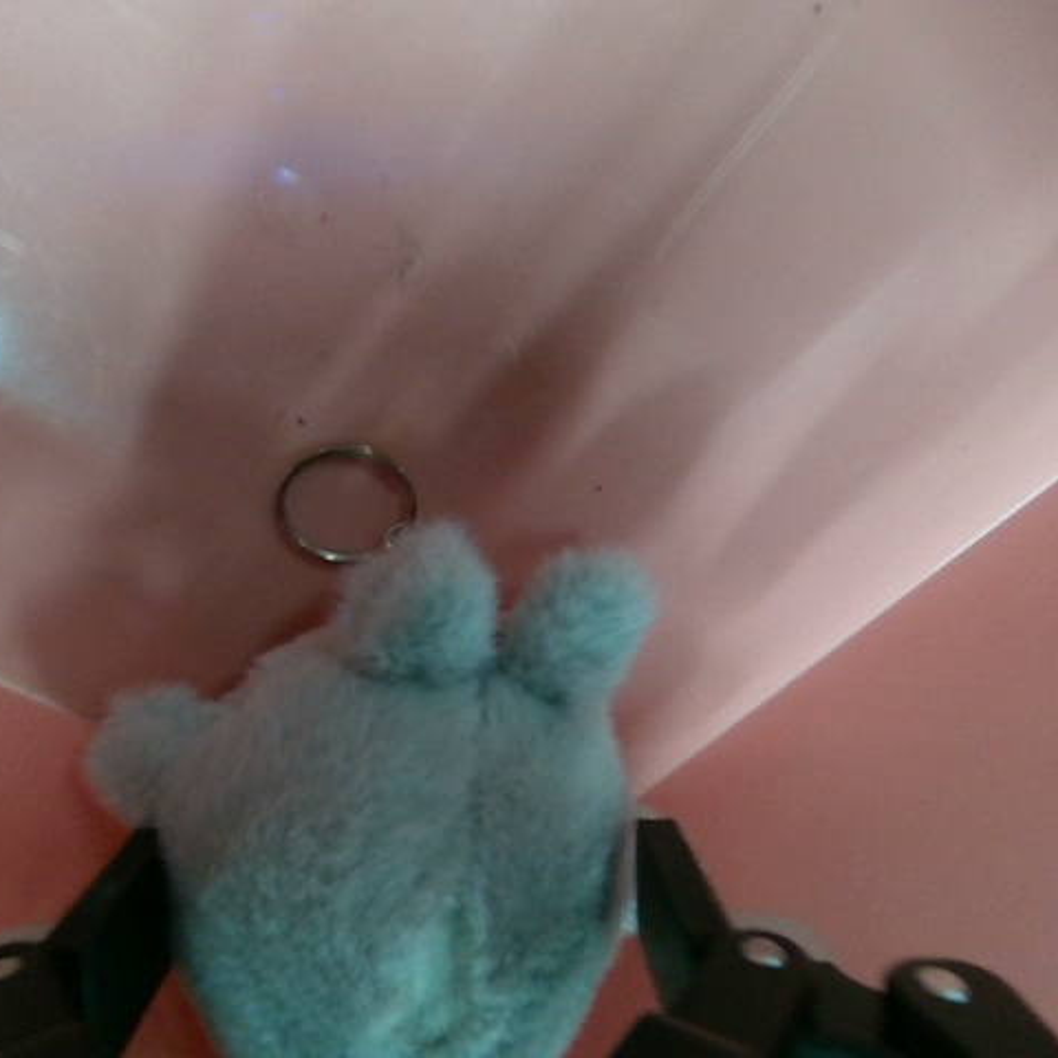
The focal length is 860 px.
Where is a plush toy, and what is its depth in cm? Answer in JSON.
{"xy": [395, 816], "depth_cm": 12.1}
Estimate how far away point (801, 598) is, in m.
0.182
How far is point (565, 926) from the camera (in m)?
0.129
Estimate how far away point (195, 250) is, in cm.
12.4
